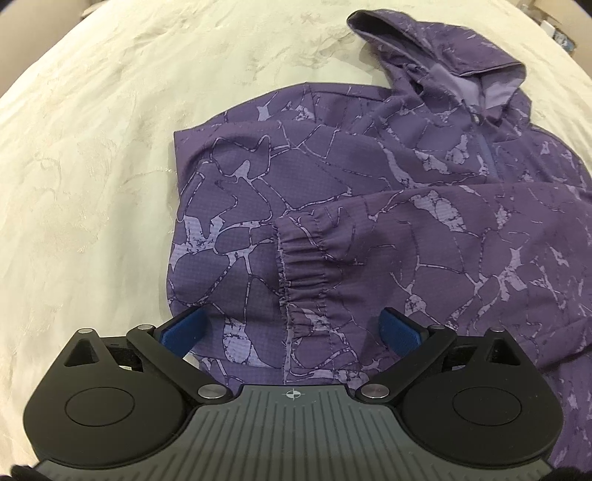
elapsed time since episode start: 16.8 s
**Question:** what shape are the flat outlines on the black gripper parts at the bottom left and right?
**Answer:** Round, slightly oval

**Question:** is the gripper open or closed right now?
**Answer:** The gripper is open, with a wide gap between its fingers.

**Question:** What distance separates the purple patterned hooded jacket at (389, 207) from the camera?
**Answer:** Around 14 cm.

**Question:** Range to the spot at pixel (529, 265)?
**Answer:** Around 14 cm.

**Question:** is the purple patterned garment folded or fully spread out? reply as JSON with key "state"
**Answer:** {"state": "folded"}

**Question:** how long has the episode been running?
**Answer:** 16.8 s

